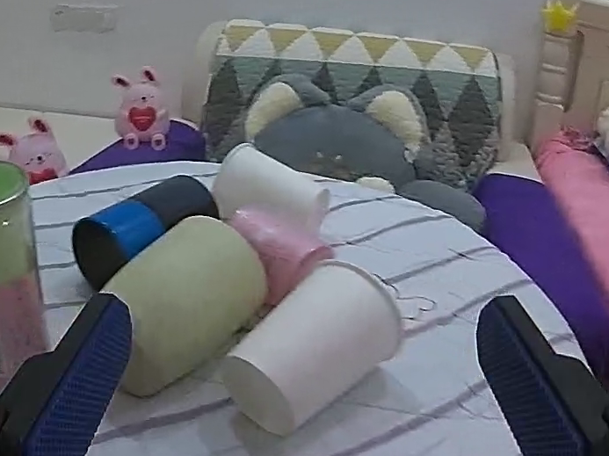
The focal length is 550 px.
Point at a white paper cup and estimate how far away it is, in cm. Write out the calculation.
Location: (337, 322)
Endpoints: (275, 308), (351, 387)
Size in pixels = sqrt((351 - 275)^2 + (387 - 308)^2) = 110 px
Actual size ≈ 5.8 cm
Depth = focal length * actual size / size in pixels = 550 * 5.8 / 110 = 29.0 cm
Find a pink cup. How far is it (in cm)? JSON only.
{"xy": [289, 251], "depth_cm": 34.8}
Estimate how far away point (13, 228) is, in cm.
22.3
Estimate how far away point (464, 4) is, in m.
1.206
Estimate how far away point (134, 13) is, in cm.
139.6
